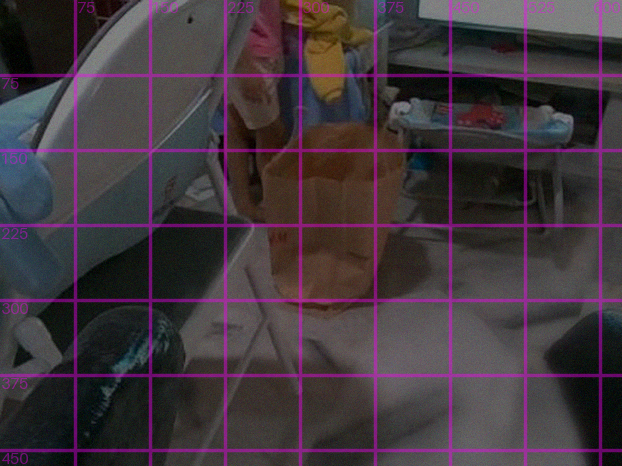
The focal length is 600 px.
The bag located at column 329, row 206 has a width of 27.1 centimetres.
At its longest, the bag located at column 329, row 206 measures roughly 41.6 centimetres.
